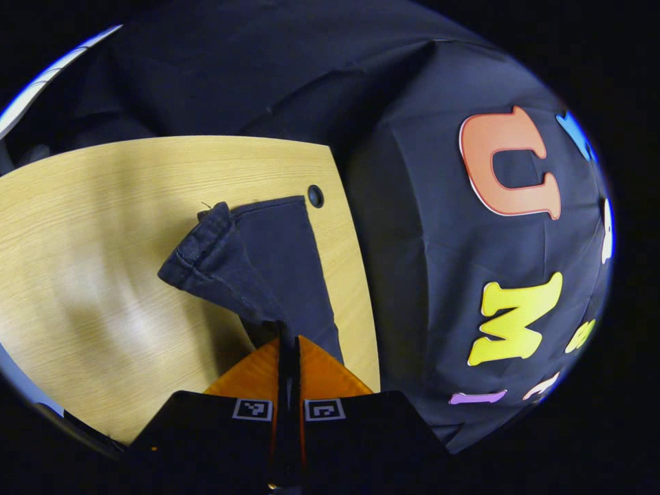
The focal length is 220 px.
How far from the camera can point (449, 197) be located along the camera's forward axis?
0.501m

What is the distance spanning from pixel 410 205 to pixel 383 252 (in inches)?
6.63

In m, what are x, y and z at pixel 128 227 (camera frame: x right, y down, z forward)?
(-0.208, -0.026, 0.158)

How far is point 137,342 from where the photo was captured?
14.4 cm

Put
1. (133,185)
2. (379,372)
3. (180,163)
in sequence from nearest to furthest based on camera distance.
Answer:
(133,185) < (180,163) < (379,372)

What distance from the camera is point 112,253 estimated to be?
0.139 meters

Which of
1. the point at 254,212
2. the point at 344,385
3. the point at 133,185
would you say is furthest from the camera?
the point at 254,212

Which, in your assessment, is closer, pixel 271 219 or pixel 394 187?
pixel 271 219

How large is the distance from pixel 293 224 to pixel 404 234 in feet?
1.073

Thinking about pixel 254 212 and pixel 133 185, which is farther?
pixel 254 212

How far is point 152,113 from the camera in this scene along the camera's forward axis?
1.275 feet

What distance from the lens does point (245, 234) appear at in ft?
0.936

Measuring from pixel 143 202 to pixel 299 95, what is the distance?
1.980ft

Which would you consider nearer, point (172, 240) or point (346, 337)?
point (172, 240)

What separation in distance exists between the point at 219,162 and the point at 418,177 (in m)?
0.461

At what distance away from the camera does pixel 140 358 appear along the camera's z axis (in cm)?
14.0

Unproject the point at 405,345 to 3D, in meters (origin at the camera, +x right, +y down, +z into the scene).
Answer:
(0.281, 0.382, 0.673)

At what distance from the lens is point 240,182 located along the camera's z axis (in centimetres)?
30.0

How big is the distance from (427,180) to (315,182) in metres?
0.287

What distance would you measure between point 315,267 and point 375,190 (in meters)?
0.306

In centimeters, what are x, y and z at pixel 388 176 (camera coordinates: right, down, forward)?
(15.7, -20.9, 53.7)

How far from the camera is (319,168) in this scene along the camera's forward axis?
19.86 inches

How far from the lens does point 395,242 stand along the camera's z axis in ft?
1.919
